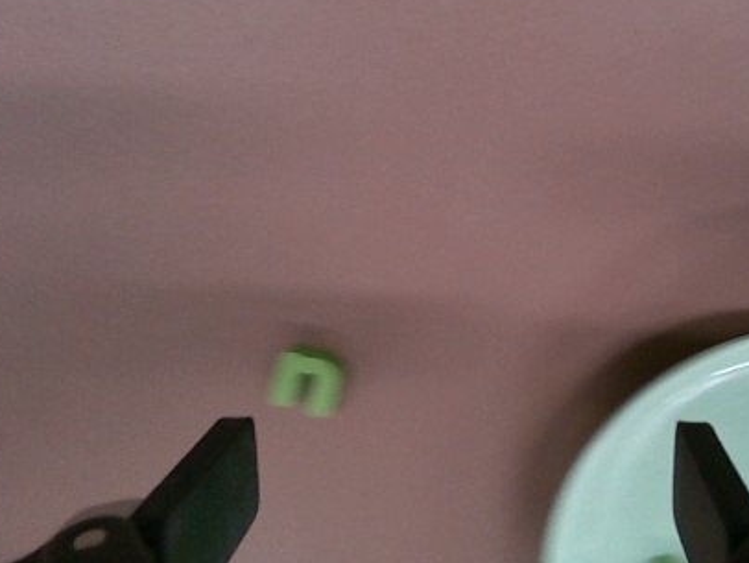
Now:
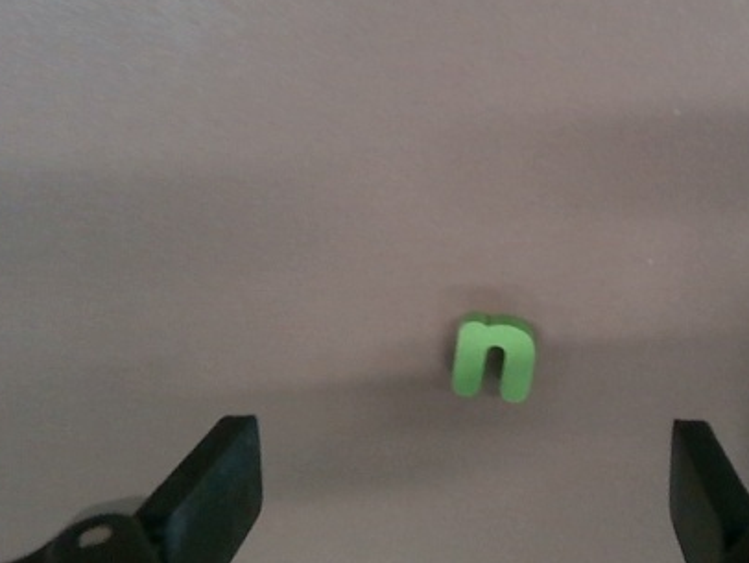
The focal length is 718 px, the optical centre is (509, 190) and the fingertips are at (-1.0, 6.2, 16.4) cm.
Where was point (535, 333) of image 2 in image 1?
[344, 363]
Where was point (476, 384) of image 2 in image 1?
[287, 398]
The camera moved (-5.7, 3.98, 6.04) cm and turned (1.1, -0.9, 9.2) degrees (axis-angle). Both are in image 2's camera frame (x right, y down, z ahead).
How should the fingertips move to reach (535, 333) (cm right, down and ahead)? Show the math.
In image 1: (344, 363)
Lens distortion: small
With the camera's turn undone = (344, 363) rotated by (-1.1, 0.9, -9.2) degrees = (386, 400)
Parallax in x = 386 - 535 = -149 px
Pixels from centre = 386 - 509 = -123 px
Depth = (focal length * move right - pixels from centre * move ahead) / parallax = (718 * (-5.7) - (-123) * 6.04) / (-149) = (-4092.6 - (-742.92)) / (-149) = -3349.68 / (-149) = 22.5 cm
Right of the camera = (x - centre x) * depth / focal length = (535 - 509) * 22.5 / 718 = 0.8 cm
Down from the camera = (y - centre y) * depth / focal length = (333 - 190) * 22.5 / 718 = 4.5 cm
Offset = (right, down, depth) - fingertips = (0.8, 4.5, 22.5) - (-1.0, 6.2, 16.4) = (1.8, -1.7, 6.1) cm
If I closed now, would that point be between the fingertips? no
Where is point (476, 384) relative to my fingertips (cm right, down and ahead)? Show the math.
In image 1: (287, 398)
Lens distortion: small
With the camera's turn undone = (287, 398) rotated by (-1.1, 0.9, -9.2) degrees = (335, 444)
Parallax in x = 335 - 476 = -141 px
Pixels from centre = 335 - 509 = -174 px
Depth = (focal length * move right - pixels from centre * move ahead) / parallax = (718 * (-5.7) - (-174) * 6.04) / (-141) = (-4092.6 - (-1050.96)) / (-141) = -3041.64 / (-141) = 21.6 cm
Right of the camera = (x - centre x) * depth / focal length = (476 - 509) * 21.6 / 718 = -1.0 cm
Down from the camera = (y - centre y) * depth / focal length = (384 - 190) * 21.6 / 718 = 5.8 cm
Offset = (right, down, depth) - fingertips = (-1.0, 5.8, 21.6) - (-1.0, 6.2, 16.4) = (0.0, -0.4, 5.2) cm
If I closed now, would that point be between the fingertips? no
